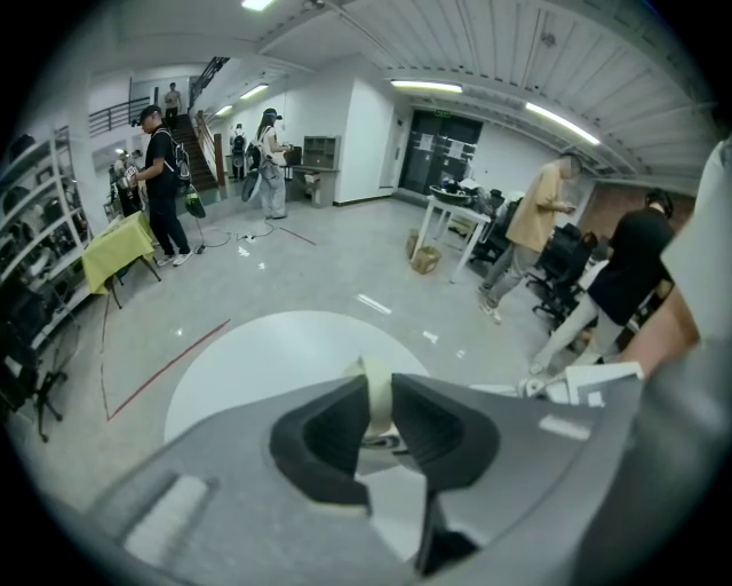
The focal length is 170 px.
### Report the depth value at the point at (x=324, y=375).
28.5 centimetres

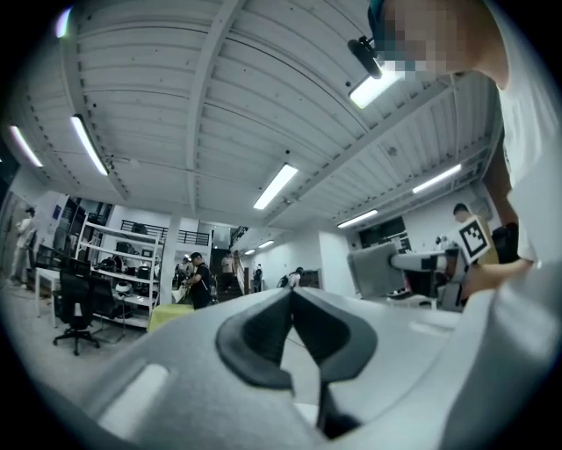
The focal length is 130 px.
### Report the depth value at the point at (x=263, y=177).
238.5 centimetres

